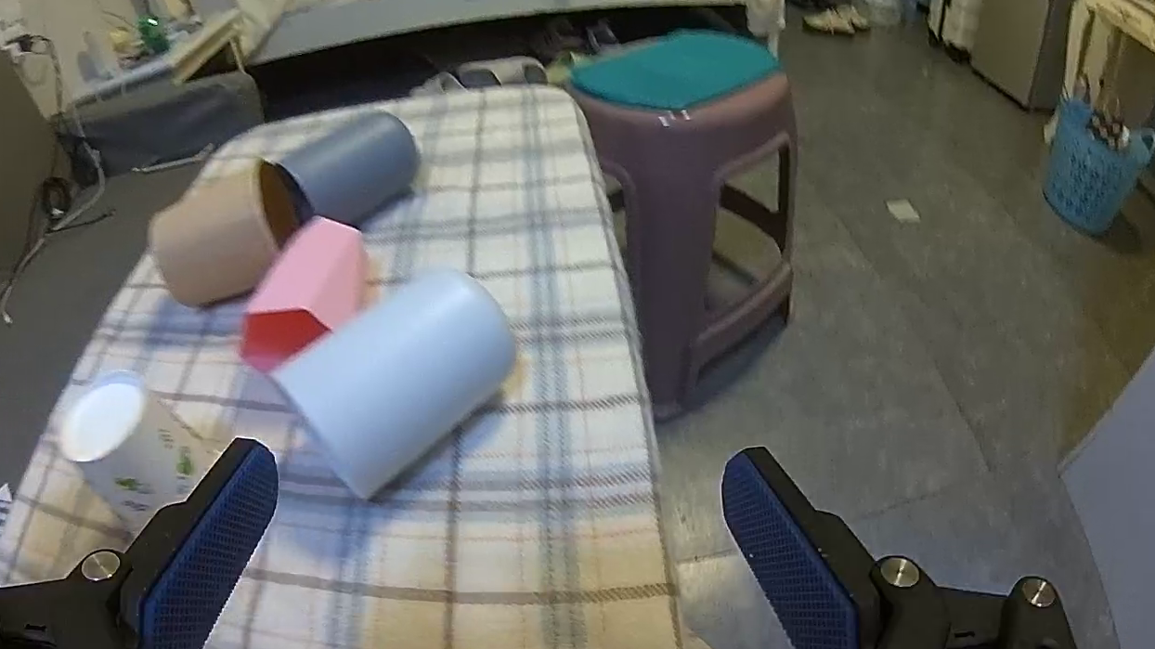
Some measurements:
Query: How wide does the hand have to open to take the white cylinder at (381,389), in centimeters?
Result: 6.5 centimeters.
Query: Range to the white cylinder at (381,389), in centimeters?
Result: 22.8 centimeters.
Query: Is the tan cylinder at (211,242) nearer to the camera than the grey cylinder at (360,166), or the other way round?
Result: The tan cylinder.
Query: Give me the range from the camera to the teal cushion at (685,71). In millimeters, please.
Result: 679 millimeters.
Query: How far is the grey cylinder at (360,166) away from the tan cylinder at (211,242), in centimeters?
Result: 12.1 centimeters.
